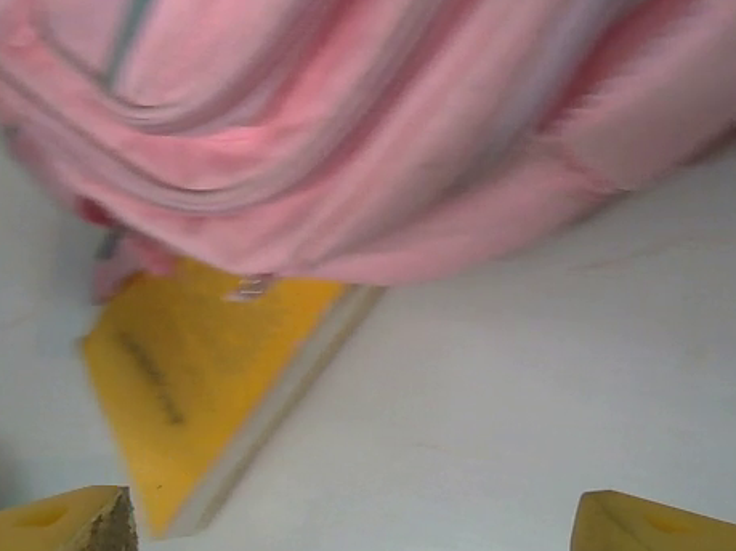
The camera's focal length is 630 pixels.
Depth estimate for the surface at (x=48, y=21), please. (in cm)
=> 24.8 centimeters
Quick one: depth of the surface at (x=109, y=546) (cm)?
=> 8.3 centimeters
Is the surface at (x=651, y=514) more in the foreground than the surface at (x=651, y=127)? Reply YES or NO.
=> YES
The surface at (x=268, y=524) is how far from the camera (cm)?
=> 28.2 centimeters
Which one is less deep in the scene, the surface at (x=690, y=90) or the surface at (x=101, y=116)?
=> the surface at (x=690, y=90)
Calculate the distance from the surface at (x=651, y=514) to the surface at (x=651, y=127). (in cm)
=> 10.4 centimeters
